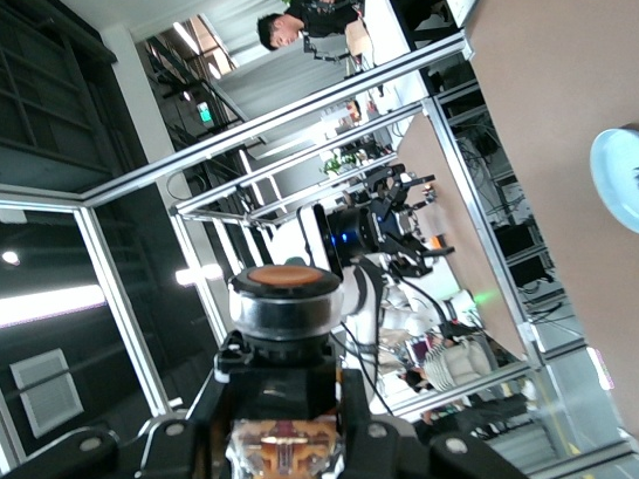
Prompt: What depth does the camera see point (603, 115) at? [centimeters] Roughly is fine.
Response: 75

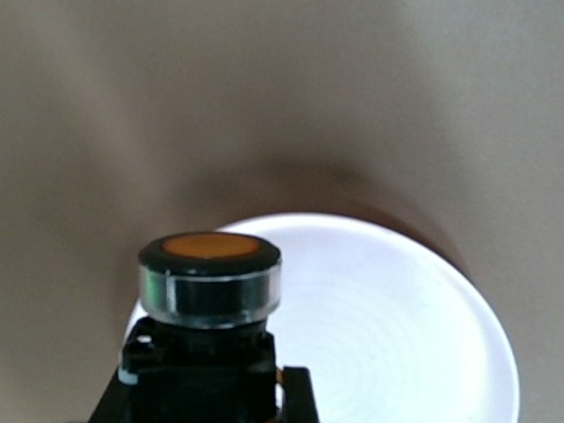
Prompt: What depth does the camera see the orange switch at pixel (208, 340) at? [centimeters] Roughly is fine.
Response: 14

